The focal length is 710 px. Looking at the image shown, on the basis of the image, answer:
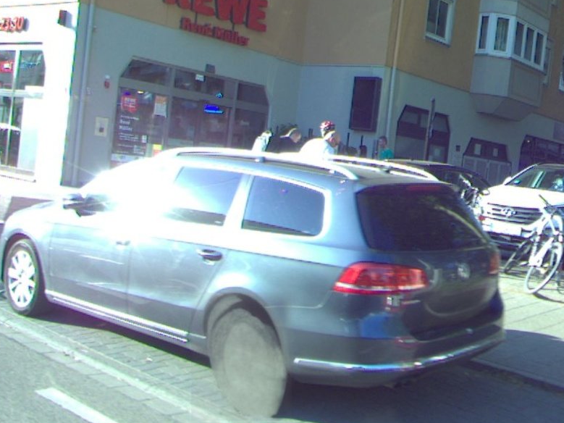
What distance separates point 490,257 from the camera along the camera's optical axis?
15.1 ft

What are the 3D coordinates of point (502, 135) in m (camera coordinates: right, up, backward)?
(7.27, 2.43, -22.71)

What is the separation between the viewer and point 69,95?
16.0 metres

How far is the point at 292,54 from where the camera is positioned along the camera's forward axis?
20.0 metres

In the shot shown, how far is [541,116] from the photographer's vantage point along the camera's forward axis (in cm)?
2448

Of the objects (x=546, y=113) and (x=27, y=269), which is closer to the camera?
(x=27, y=269)

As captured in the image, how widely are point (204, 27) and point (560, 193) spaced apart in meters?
10.3

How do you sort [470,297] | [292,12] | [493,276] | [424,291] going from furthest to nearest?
[292,12]
[493,276]
[470,297]
[424,291]

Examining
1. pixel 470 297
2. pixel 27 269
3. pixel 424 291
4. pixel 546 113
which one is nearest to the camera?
pixel 424 291

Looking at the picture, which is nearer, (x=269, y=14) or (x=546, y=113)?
(x=269, y=14)

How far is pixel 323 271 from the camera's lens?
161 inches

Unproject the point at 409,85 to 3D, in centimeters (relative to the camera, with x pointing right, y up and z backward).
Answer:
(344, 326, -1899)

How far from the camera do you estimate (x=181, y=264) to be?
16.1 feet

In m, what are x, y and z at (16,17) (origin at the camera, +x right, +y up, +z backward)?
(-5.87, 4.28, -17.75)

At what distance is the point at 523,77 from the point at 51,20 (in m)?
13.1

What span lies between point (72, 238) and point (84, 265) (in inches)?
12.1

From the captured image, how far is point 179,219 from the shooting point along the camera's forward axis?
17.6 ft

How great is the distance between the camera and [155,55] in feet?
56.4

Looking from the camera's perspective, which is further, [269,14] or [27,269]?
[269,14]

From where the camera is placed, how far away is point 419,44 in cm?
1901

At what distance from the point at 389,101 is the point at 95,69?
6.95m

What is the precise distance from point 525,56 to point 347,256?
2026cm

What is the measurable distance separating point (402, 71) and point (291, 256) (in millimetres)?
15127
